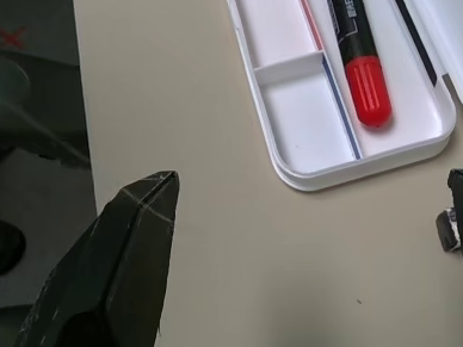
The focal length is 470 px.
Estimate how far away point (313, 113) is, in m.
0.227
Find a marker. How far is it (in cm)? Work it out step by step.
Location: (363, 68)
Endpoints: (334, 28), (366, 19)
Size in the image = sqrt((366 - 334)^2 + (28 - 19)^2) = 33 px
Physical size ≈ 1.6 cm
Depth = focal length * physical size / size in the image = 470 * 1.6 / 33 = 22.8 cm
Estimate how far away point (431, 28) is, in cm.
22.6
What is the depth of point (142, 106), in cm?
24.1
